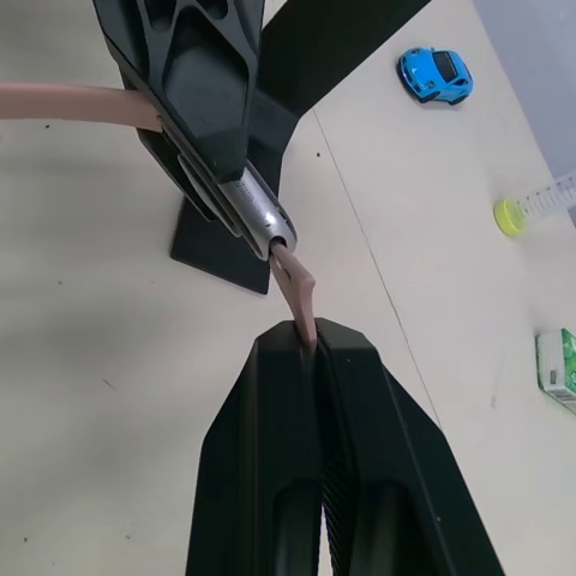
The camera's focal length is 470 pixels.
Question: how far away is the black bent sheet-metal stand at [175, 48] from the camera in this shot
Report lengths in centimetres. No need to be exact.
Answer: 8 centimetres.

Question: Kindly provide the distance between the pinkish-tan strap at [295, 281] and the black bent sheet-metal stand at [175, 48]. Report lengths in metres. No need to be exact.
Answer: 0.05 metres.

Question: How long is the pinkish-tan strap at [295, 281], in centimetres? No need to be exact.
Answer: 2 centimetres.

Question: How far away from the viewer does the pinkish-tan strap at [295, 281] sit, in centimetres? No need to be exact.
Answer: 8 centimetres.

